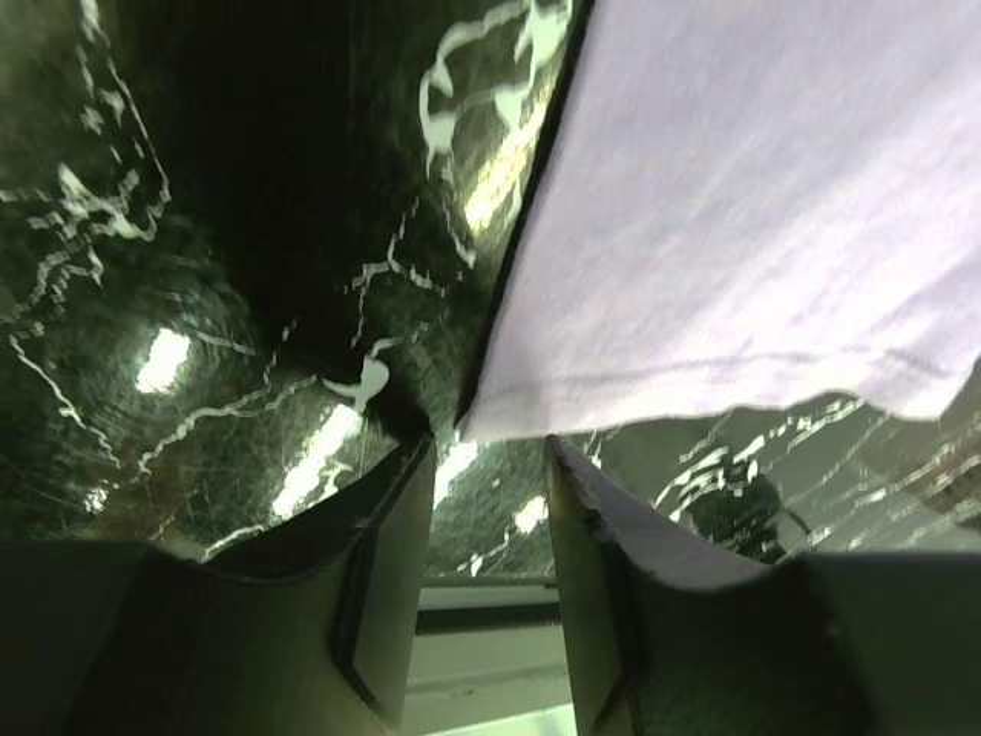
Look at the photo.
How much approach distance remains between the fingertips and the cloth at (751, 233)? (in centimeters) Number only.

3.0

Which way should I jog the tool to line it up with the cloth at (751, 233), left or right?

right

